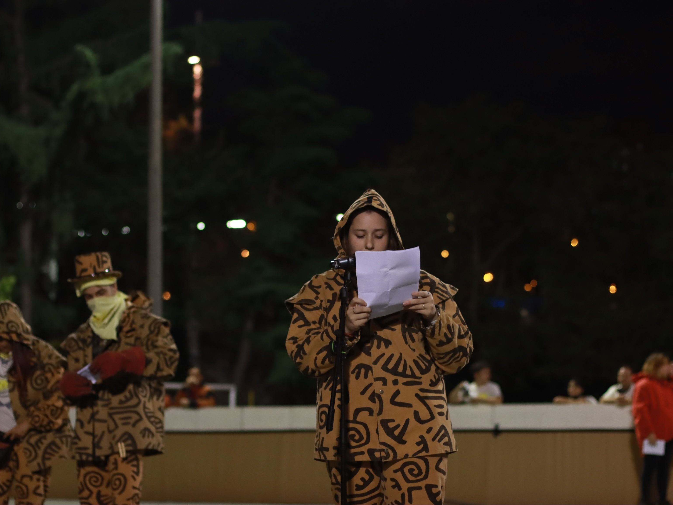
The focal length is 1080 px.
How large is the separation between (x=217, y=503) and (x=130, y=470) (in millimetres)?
5463

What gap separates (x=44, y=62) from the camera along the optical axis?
1135 inches

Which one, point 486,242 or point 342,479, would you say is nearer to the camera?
point 342,479

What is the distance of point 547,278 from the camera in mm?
37521

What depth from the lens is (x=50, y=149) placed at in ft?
87.8

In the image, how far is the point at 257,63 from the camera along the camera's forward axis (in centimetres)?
3331

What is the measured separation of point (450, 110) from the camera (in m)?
39.0

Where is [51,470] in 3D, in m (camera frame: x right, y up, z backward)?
(-3.18, -2.43, -12.09)

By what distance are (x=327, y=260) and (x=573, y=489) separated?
19506mm

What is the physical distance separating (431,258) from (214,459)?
84.7ft

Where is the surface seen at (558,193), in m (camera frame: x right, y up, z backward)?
(7.78, 2.05, -37.96)

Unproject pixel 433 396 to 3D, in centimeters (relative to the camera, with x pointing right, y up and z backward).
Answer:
(40, -58, -441)

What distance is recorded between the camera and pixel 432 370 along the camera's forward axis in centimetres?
442

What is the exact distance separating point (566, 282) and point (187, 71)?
14.6 m

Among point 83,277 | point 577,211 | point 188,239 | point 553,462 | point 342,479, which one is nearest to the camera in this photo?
point 342,479

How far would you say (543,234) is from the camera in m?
39.3

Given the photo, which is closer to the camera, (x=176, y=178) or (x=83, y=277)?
(x=83, y=277)

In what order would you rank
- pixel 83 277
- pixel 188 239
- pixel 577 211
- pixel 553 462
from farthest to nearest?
1. pixel 577 211
2. pixel 188 239
3. pixel 553 462
4. pixel 83 277

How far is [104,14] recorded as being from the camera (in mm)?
29794

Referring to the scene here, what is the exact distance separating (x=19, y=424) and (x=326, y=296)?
4.09 metres

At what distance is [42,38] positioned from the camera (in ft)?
94.4

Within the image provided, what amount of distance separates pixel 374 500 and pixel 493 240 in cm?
3580
